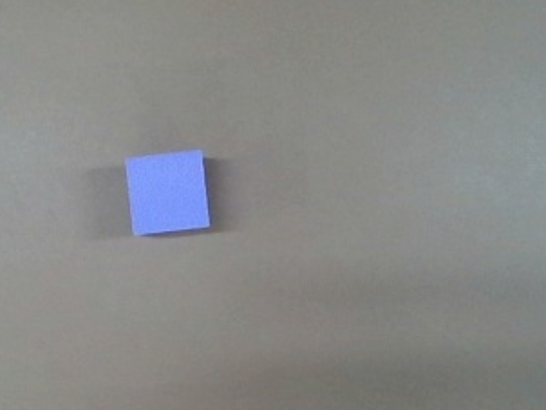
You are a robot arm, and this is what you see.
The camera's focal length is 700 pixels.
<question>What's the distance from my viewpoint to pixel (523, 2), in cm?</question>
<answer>64.7</answer>
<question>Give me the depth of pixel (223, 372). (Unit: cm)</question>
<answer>60.5</answer>
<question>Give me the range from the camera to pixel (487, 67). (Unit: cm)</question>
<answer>64.2</answer>
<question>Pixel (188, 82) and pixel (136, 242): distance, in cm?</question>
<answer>14.4</answer>
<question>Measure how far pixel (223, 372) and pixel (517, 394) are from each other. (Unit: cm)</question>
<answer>26.2</answer>
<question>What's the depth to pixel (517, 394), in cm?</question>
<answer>64.3</answer>
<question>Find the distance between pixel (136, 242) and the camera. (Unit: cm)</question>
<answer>59.6</answer>
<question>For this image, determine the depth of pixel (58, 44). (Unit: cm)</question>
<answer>58.9</answer>
